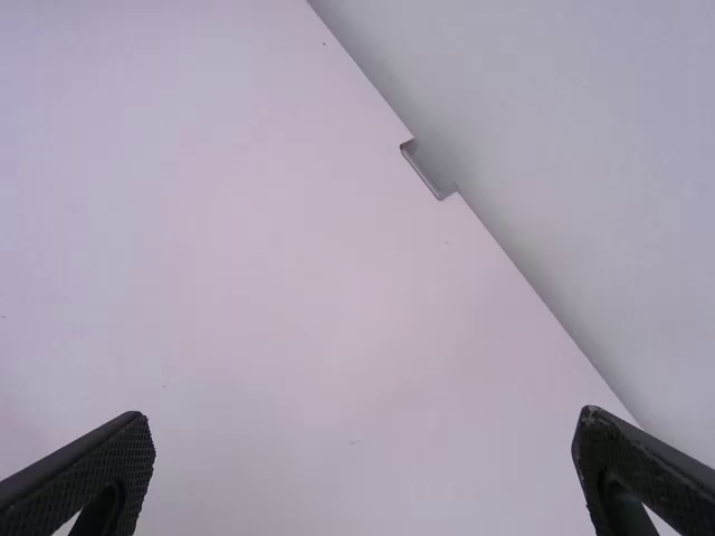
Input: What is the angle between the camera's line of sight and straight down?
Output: 39°
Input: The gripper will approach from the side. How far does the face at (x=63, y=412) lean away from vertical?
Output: 90°
